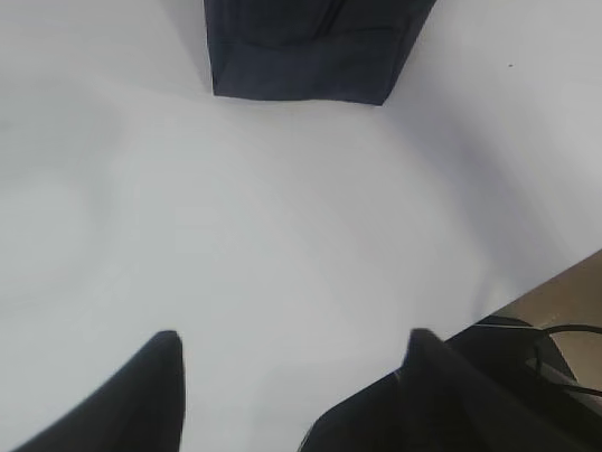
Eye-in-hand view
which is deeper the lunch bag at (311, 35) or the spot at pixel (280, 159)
the spot at pixel (280, 159)
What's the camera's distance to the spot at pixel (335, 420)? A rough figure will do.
35 cm
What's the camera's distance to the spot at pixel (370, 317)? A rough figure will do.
37 cm
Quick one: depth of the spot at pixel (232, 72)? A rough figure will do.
34 cm
